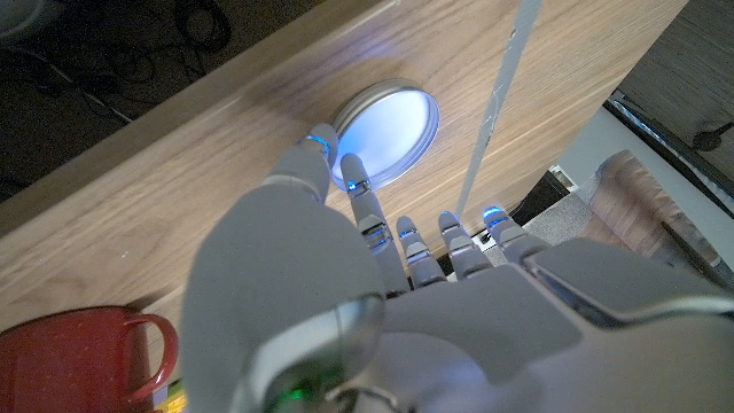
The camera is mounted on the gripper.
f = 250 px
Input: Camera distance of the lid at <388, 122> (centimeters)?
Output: Approximately 16.2 cm.
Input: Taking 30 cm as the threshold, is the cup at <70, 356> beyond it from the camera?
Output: No.
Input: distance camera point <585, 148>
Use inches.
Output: Approximately 59.0 in.
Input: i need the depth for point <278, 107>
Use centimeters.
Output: Approximately 13.0 cm.
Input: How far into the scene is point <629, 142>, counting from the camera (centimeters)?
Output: Approximately 144.0 cm.
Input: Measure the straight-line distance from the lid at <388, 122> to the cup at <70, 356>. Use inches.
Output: Approximately 9.7 in.
